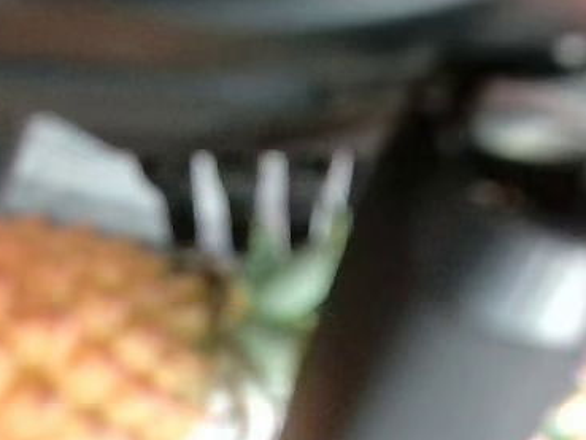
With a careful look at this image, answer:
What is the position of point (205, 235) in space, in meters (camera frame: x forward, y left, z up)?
(0.156, 0.029, -0.005)

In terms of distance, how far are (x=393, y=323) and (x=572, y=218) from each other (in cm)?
2.0

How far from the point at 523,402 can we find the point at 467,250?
2.4 cm

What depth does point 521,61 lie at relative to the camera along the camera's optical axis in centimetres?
5.4

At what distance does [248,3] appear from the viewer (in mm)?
45

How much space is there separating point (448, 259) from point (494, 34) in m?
0.021

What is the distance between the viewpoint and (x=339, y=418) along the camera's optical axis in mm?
65

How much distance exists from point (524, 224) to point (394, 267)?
1.3cm

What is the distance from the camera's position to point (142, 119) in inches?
2.88

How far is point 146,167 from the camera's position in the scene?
0.409ft

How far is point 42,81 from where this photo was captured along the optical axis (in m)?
0.062

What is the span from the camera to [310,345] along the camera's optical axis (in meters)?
0.072

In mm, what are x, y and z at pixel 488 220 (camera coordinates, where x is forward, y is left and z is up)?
(45, -18, 0)

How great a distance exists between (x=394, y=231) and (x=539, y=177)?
1.5 centimetres

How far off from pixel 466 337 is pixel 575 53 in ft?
0.105

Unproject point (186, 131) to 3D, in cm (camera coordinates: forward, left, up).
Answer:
(7.8, 1.7, 1.4)

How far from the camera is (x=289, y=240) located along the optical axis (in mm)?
162

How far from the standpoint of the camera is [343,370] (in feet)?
0.202
